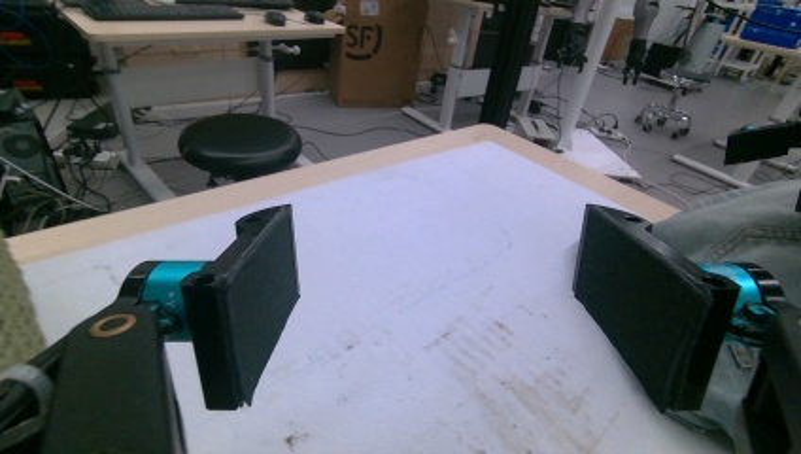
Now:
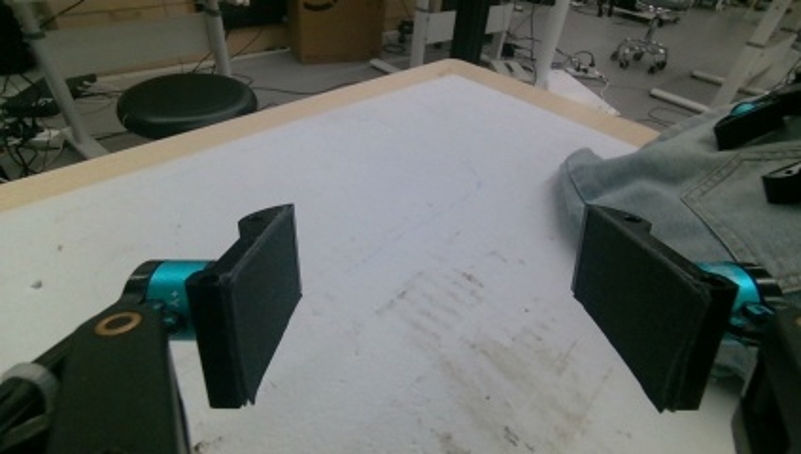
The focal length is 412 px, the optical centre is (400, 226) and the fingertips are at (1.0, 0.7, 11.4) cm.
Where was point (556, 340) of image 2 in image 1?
[572, 385]
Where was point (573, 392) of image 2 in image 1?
[584, 429]
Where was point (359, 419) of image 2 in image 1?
[413, 431]
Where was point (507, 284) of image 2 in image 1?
[532, 334]
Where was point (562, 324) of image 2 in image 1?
[577, 372]
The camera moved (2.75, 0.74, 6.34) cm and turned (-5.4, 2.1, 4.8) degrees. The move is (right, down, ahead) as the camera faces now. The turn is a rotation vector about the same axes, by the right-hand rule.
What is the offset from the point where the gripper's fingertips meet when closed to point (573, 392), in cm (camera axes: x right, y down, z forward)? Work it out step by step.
In image 1: (584, 429)
Lens distortion: small
With the camera's turn undone = (584, 429) rotated by (5.4, -2.1, -4.8) degrees = (573, 366)
Parallax in y = 366 - 392 = -26 px
Pixels from centre = 366 - 226 = 140 px
Depth = (focal length × move down - pixels from centre × move ahead) / parallax = (412 × 0.74 - 140 × 6.34) / (-26) = (304.88 - 887.6) / (-26) = -582.72 / (-26) = 22.4 cm
Right of the camera = (x - centre x) × depth / focal length = (573 - 400) × 22.4 / 412 = 9.4 cm
Down from the camera = (y - centre y) × depth / focal length = (392 - 226) × 22.4 / 412 = 9.0 cm
From the fingertips = (right, down, depth) - fingertips = (9.4, 9.0, 22.4) - (1.0, 0.7, 11.4) = (8.4, 8.3, 11.0) cm
If I closed now, would that point be between the fingertips? no
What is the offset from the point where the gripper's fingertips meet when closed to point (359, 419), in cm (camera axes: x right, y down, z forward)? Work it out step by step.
In image 1: (413, 431)
Lens distortion: small
With the camera's turn undone = (413, 431) rotated by (5.4, -2.1, -4.8) degrees = (412, 383)
Parallax in x = 412 - 359 = 53 px
Pixels from centre = 412 - 400 = 12 px
Depth = (focal length × move right - pixels from centre × move ahead) / parallax = (412 × 2.75 - 12 × 6.34) / 53 = (1133 - 76.08) / 53 = 1056.92 / 53 = 19.9 cm
Right of the camera = (x - centre x) × depth / focal length = (359 - 400) × 19.9 / 412 = -2.0 cm
Down from the camera = (y - centre y) × depth / focal length = (419 - 226) × 19.9 / 412 = 9.3 cm
From the fingertips = (right, down, depth) - fingertips = (-2.0, 9.3, 19.9) - (1.0, 0.7, 11.4) = (-3.0, 8.6, 8.5) cm
If I closed now, would that point be between the fingertips? no
